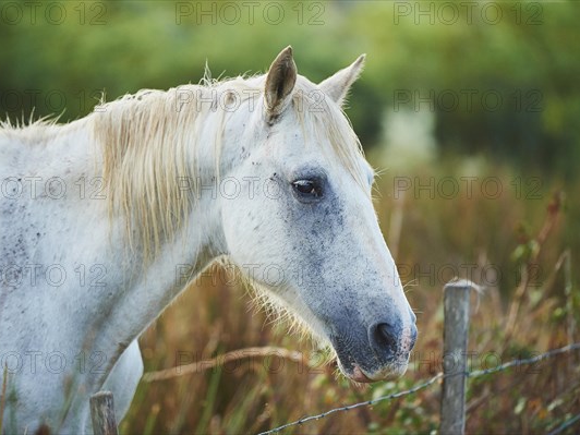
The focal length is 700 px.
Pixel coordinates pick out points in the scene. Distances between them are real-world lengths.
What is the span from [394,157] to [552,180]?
4.05 meters

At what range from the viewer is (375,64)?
59.3ft

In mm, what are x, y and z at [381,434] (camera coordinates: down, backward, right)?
(1149, -3730, 482)

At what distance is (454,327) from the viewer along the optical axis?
3.08 meters

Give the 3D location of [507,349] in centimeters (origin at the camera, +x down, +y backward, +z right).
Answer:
(81, -432, 133)

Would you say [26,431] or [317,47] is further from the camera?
[317,47]

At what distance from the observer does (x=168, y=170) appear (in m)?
2.59

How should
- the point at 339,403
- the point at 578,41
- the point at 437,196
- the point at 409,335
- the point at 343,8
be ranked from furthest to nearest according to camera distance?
the point at 343,8 → the point at 578,41 → the point at 437,196 → the point at 339,403 → the point at 409,335

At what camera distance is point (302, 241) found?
245cm

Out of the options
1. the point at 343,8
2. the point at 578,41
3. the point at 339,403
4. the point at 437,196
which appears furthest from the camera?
the point at 343,8

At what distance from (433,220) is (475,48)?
8.38m

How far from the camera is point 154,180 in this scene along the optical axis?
8.48 ft

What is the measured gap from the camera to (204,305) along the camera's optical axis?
16.0 ft

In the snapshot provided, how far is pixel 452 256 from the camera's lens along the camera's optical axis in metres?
8.11

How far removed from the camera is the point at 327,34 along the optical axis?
20.2m

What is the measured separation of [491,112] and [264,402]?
13326mm

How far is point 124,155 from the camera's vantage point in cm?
266

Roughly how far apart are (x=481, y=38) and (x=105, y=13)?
811 cm

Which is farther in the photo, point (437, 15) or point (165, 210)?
point (437, 15)

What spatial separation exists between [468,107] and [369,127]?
2.43m

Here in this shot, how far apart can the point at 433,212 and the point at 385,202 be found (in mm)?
789

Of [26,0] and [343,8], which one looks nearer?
[26,0]

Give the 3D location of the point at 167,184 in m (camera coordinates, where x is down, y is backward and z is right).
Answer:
(-0.12, -2.58, -0.45)
